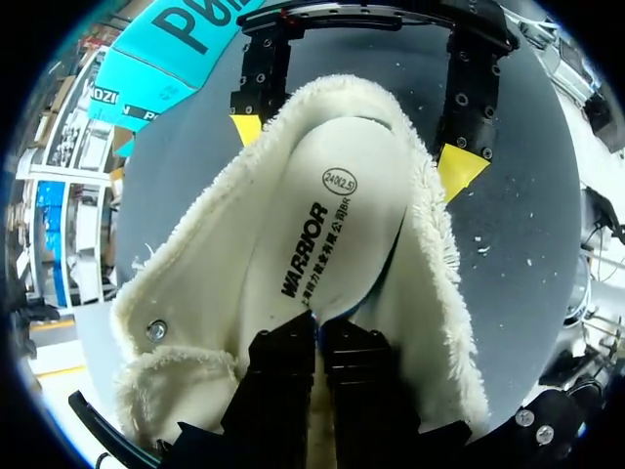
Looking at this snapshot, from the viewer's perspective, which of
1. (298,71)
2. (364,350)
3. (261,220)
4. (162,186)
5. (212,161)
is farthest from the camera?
(162,186)

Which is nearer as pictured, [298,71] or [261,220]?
[261,220]

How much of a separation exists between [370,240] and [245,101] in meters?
0.09

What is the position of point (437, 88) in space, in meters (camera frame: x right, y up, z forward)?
(0.079, 0.101, 0.092)

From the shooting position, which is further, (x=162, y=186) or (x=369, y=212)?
(x=162, y=186)

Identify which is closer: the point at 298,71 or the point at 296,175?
the point at 296,175

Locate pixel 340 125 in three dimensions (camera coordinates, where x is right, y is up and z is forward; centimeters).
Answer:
(1.0, 5.2, 8.2)

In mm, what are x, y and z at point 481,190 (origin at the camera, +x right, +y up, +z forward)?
(92, 29, 87)

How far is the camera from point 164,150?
0.21 metres

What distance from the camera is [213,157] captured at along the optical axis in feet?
0.53

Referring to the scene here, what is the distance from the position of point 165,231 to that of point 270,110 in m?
0.20

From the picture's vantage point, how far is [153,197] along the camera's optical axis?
21.0 cm

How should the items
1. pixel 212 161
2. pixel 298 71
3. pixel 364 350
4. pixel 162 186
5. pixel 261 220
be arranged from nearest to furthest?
pixel 364 350 → pixel 261 220 → pixel 298 71 → pixel 212 161 → pixel 162 186

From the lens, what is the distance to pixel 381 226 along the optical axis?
0.09 meters

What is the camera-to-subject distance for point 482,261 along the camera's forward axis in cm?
8.7

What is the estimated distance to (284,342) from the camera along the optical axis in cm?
7.5

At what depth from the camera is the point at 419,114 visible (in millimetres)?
98

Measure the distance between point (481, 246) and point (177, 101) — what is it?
1.241ft

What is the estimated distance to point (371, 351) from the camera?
0.231 ft

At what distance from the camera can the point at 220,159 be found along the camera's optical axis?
15.7cm

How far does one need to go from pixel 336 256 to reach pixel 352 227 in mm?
15

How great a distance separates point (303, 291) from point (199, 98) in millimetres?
262

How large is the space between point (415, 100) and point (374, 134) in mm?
60
